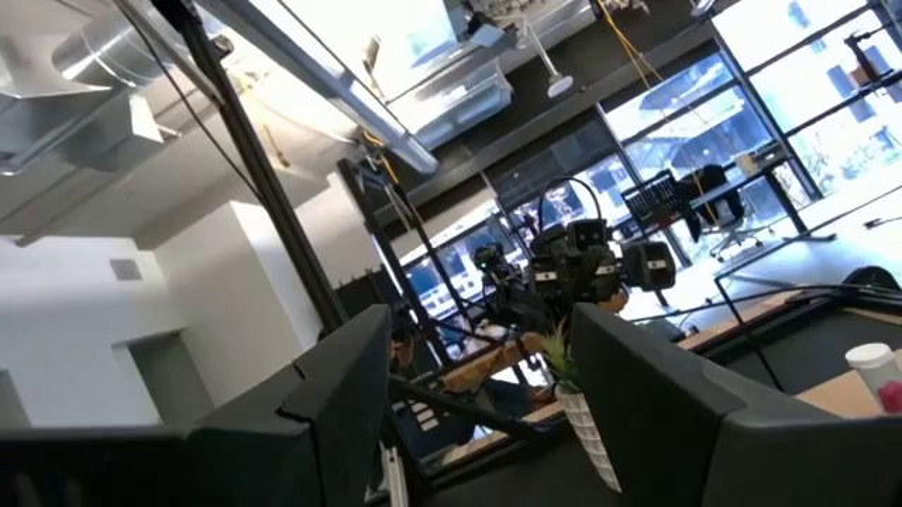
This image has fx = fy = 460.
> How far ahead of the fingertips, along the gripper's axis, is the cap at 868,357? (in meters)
0.205 meters
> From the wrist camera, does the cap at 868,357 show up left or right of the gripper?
right
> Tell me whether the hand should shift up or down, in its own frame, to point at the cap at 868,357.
down
